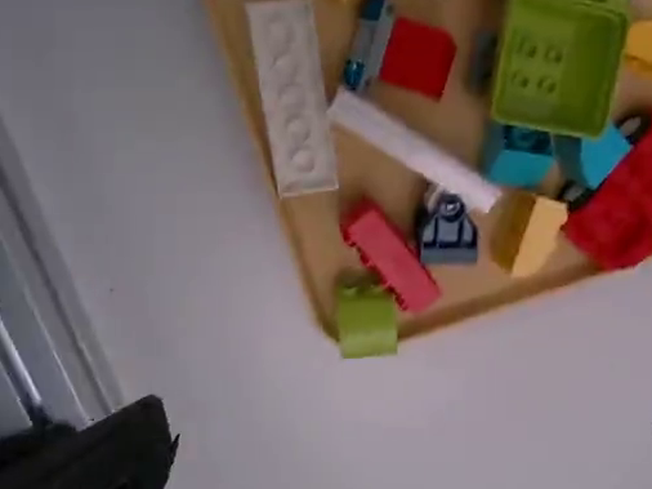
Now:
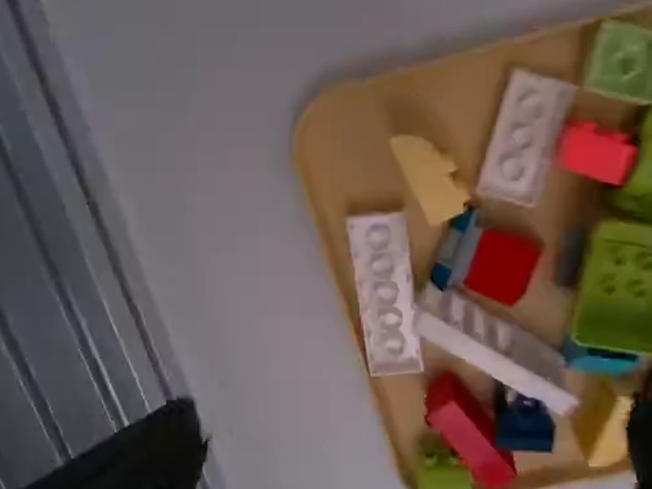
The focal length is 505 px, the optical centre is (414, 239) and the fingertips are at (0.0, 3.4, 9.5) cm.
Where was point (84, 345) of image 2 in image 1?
out of view
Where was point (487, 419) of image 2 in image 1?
[408, 235]
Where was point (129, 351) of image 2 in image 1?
out of view
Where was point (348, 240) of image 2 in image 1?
[249, 31]
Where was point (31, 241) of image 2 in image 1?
out of view
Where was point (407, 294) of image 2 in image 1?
[317, 100]
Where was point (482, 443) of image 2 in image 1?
[405, 256]
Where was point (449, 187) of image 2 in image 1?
out of view
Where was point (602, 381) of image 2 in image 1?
[519, 195]
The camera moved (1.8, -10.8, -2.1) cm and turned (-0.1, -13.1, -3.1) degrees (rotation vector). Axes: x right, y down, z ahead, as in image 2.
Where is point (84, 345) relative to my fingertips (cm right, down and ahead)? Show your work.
Same point in image 1: out of view, so can't triangulate
Depth by eye ≈ 28.1 cm
Right of the camera ≈ -18.6 cm
Down from the camera ≈ 5.9 cm
Offset = (right, down, depth) - fingertips = (-18.6, 5.9, 28.1) - (0.0, 3.4, 9.5) = (-18.6, 2.5, 18.6) cm
Between the fingers? no
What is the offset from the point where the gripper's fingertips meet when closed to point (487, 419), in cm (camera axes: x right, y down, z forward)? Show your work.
Same point in image 1: (408, 235)
Lens distortion: small
Corrected for the turn = (408, 235) rotated by (0.1, 13.1, 3.1) degrees = (525, 237)
Shift in y = 237 - 419 = -182 px
Pixels from centre = 237 - 239 = -2 px
Depth = (focal length × move down - pixels from centre × move ahead) / shift = (505 × (-10.8) - (-2) × (-2.1)) / (-182) = (-5454 - 4.2) / (-182) = -5458.2 / (-182) = 30.0 cm
Right of the camera = (x - centre x) × depth / focal length = (487 - 414) × 30.0 / 505 = 4.3 cm
Down from the camera = (y - centre y) × depth / focal length = (419 - 239) × 30.0 / 505 = 10.7 cm
Offset = (right, down, depth) - fingertips = (4.3, 10.7, 30.0) - (0.0, 3.4, 9.5) = (4.3, 7.3, 20.5) cm
Between the fingers? no
